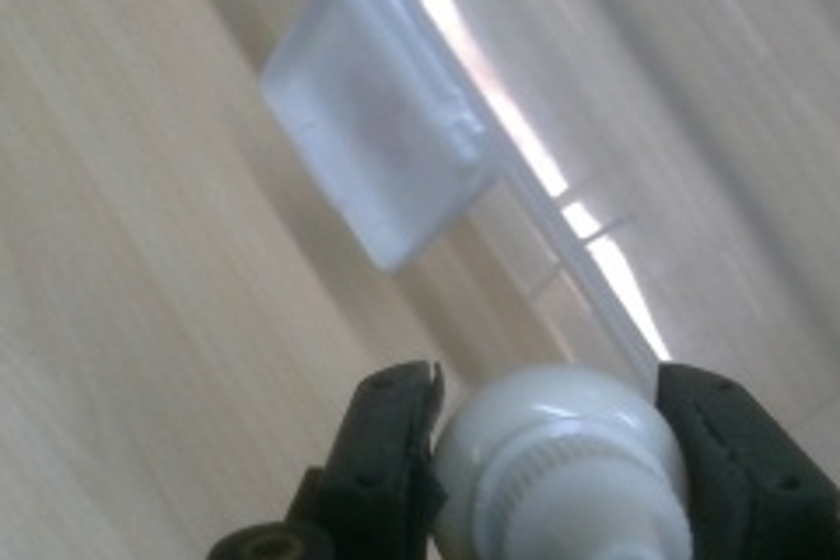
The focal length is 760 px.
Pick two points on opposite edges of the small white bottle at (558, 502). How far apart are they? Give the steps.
Real span: about 2.6 cm
Edges: (449, 502), (680, 502)
Span in the image = 680 - 449 = 231 px
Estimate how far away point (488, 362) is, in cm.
27.0
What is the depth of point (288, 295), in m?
0.27
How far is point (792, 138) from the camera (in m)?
0.28
